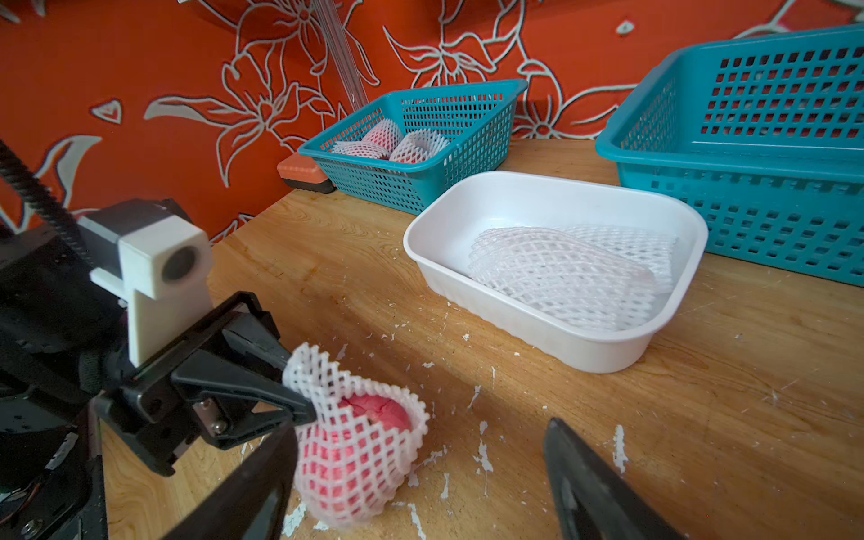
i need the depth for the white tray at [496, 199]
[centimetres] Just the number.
39.8
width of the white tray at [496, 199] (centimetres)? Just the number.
16.8
